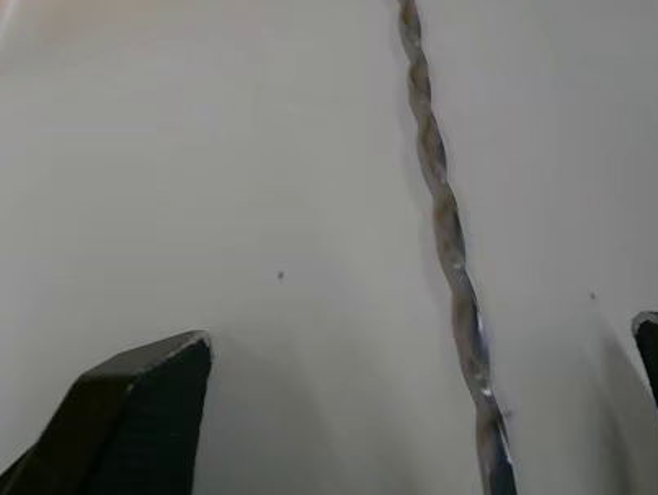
Which is at a greater distance from the camera, the surface at [526, 391] or the surface at [30, 15]?
The surface at [30, 15]
From where this photo was taken, how far away is the surface at [426, 352], in cm?
11.1 cm
Depth of the surface at [430, 376] from the viewer, in cm?
10.8 cm
Checking: how far is the surface at [283, 402] from my camera right now, in cm?
10.5 cm
Tell me the distance between the camera and the surface at [415, 422]. Give it in cm.
10.3 cm
Distance of the surface at [601, 422] from camera < 20 cm? Return a boolean.
True
